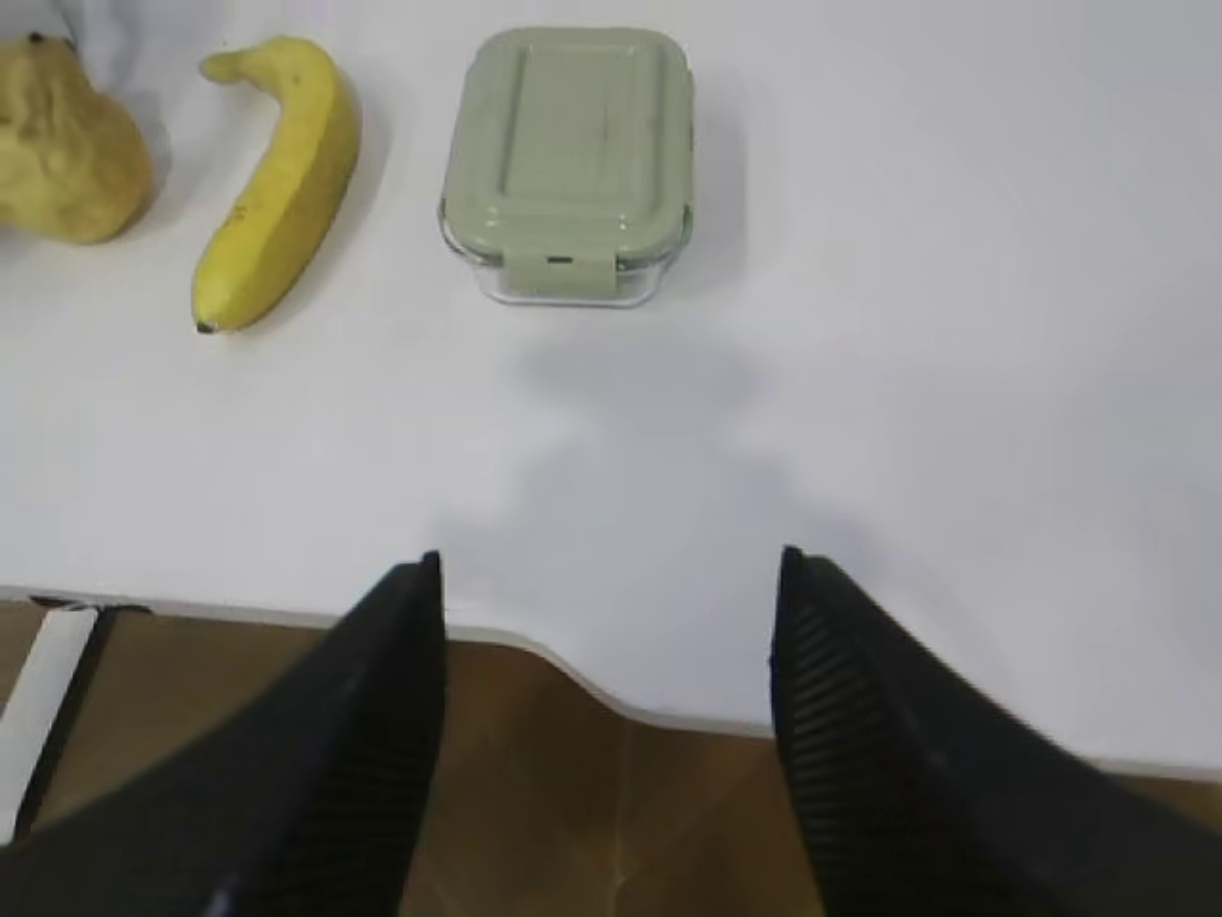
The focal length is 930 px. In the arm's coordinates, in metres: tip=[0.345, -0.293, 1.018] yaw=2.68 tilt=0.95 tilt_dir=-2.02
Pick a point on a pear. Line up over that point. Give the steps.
Pear: at (65, 155)
Spot straight below the gripper: (610, 834)
Offset right in the picture ≈ -0.235 m
Offset up in the picture ≈ 0.276 m
Picture right, in the arm's axes = (cos(yaw), sin(yaw)) = (cos(2.68), sin(2.68)) = (-0.895, 0.445)
Picture up, in the arm's axes = (-sin(yaw), cos(yaw)) = (-0.445, -0.895)
Move = offset right × picture right + offset up × picture up = -0.235 × (-0.895, 0.445) + 0.276 × (-0.445, -0.895) = (0.088, -0.352) m
Goal = tip + move = (0.345, -0.293) + (0.088, -0.352) = (0.433, -0.645) m
Distance to move = √(0.088² + (-0.352)²) = 0.363 m
Lined up to begin with (within 0.02 m)? 0.363 ≥ 0.02, so no
